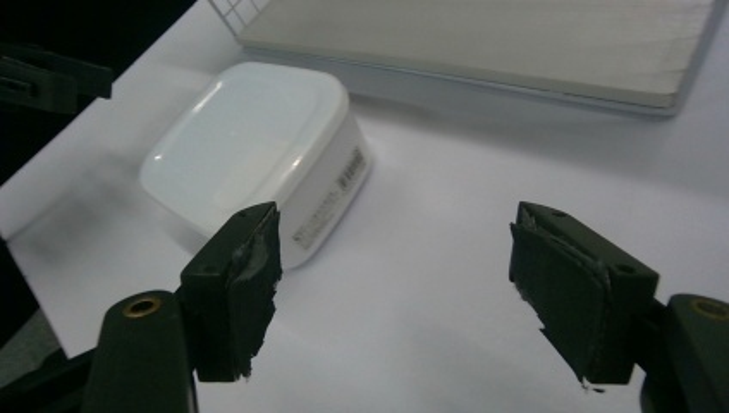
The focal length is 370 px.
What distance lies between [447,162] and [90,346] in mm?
281

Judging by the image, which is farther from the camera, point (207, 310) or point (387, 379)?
point (387, 379)

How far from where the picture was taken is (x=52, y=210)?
1.252 feet

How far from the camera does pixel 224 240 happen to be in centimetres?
8.2

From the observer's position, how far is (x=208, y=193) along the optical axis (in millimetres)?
201

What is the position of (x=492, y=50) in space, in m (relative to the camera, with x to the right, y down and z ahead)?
(0.085, -0.103, 0.245)

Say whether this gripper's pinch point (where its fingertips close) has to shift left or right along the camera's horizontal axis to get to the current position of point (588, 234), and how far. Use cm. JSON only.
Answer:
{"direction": "right", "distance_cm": 4.1}

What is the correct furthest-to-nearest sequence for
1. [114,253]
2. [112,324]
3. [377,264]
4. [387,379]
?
[114,253]
[377,264]
[387,379]
[112,324]

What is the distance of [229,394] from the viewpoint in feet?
0.677

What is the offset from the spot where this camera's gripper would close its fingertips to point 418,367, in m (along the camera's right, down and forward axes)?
(0.017, 0.068, 0.065)

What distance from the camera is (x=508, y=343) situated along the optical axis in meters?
0.168

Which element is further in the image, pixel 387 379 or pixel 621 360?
pixel 387 379

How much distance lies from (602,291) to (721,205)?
149mm

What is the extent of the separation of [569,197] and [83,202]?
42.4 centimetres

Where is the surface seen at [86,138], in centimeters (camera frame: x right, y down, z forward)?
(-32.6, -8.1, 43.7)

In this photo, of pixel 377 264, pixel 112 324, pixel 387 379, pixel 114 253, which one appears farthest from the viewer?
pixel 114 253

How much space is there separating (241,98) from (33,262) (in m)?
0.283

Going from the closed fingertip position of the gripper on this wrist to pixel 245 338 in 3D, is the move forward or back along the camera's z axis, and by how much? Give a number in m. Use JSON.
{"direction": "back", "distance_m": 0.038}

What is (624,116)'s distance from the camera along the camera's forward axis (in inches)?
7.93

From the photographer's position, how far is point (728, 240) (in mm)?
156

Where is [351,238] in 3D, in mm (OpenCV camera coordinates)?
(-7, 19, 230)

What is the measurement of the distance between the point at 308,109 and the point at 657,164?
180mm

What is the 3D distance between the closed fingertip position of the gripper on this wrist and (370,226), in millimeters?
117

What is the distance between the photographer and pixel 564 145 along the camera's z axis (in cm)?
20.7

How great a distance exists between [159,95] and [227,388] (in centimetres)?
35.8

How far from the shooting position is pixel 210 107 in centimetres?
24.6
